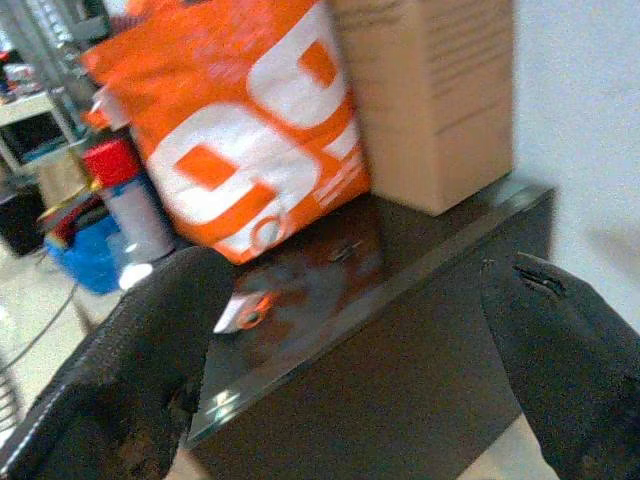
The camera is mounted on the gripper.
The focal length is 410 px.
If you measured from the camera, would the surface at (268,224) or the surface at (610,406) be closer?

The surface at (610,406)

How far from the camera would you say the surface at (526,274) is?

8.3 centimetres

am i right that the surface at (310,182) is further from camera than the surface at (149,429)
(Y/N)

Y

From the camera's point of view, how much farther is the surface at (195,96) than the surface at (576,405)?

40.1 centimetres

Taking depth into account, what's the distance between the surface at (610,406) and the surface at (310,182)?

51.8 centimetres

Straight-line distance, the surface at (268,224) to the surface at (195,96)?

18.5 centimetres

